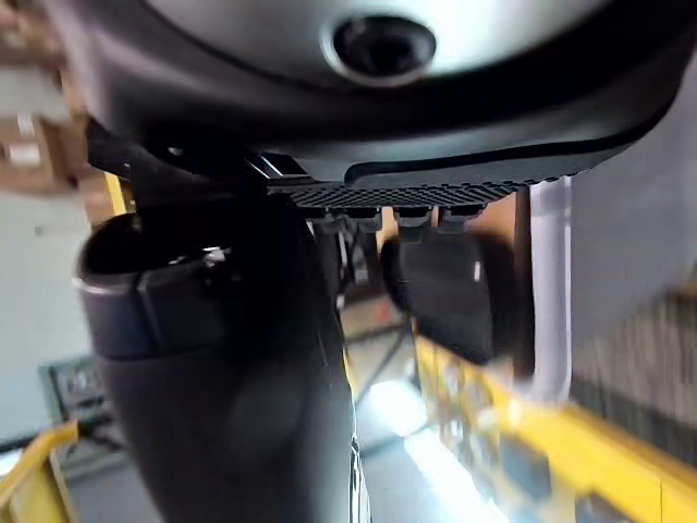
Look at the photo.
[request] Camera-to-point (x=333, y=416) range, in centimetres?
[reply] 7 cm
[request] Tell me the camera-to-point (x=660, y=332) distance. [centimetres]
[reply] 73 cm
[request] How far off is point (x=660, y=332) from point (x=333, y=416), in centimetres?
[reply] 96 cm
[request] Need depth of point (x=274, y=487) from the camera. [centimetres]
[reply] 6 cm
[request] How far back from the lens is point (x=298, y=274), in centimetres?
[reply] 7 cm
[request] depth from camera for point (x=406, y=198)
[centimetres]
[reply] 9 cm
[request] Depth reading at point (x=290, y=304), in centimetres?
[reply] 6 cm
